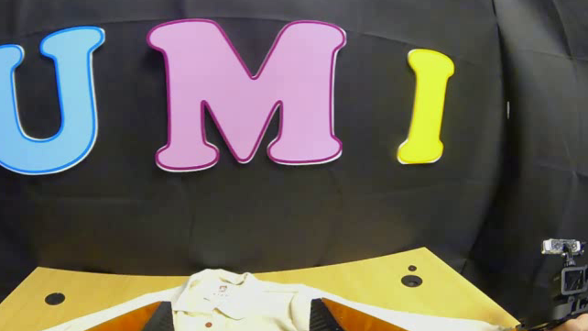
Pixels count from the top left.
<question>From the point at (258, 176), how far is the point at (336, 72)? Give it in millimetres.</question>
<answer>271</answer>
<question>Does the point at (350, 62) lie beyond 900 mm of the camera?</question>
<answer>no</answer>
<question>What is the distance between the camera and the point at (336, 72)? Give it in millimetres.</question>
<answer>525</answer>
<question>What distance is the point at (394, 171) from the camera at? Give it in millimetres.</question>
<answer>636</answer>
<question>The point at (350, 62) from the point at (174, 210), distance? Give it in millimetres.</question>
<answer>480</answer>
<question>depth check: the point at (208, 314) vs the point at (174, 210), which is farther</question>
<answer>point at (174, 210)</answer>
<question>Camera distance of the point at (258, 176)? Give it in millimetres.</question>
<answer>564</answer>
